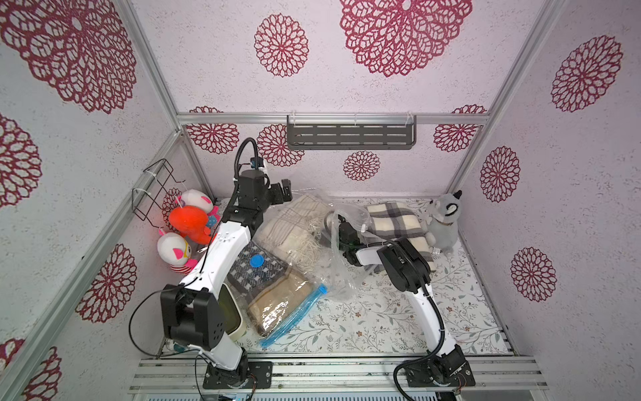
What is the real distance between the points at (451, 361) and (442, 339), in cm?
7.1
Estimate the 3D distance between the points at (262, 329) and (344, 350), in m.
0.274
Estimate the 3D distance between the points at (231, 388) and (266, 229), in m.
0.571
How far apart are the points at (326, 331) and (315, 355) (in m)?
0.080
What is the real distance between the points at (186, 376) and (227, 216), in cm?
55.5
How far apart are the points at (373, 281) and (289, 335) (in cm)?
36.5
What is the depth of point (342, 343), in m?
0.815
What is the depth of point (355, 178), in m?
1.205
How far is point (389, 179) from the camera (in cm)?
120.6
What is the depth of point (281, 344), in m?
0.814
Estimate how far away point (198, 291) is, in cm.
44.4
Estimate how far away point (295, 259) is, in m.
0.971
